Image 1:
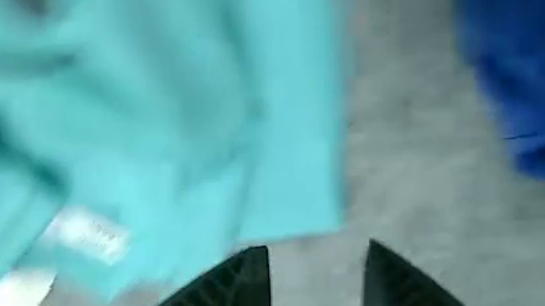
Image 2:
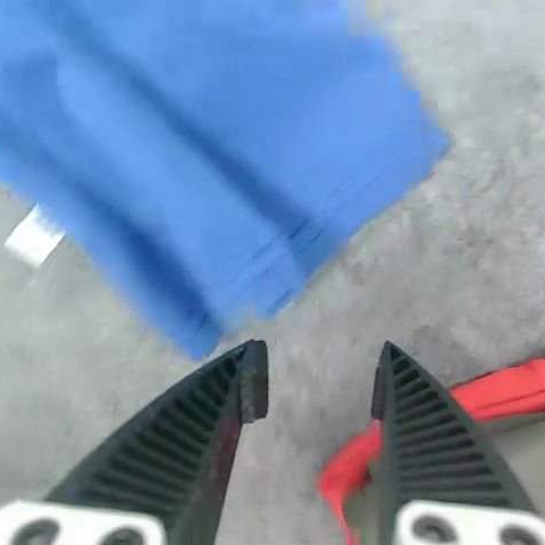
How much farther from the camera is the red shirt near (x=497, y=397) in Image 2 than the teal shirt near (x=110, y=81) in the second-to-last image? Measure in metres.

0.035

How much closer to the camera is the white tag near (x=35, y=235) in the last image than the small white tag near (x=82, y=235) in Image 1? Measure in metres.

0.059

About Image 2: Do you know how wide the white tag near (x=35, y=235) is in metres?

0.019

